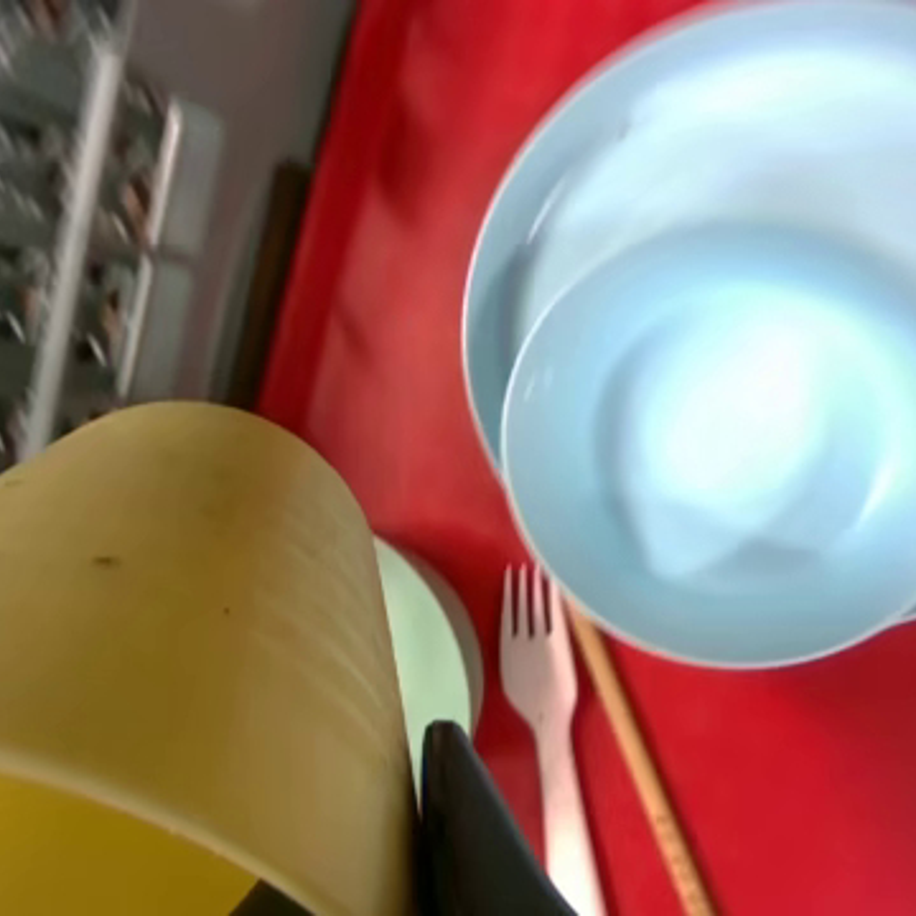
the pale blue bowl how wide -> 12.6 centimetres
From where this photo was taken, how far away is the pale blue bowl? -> 25.5 centimetres
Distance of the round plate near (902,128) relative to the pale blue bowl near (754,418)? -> 9.1 centimetres
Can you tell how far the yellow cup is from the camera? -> 5.6 centimetres
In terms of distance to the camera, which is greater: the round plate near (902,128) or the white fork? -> the white fork
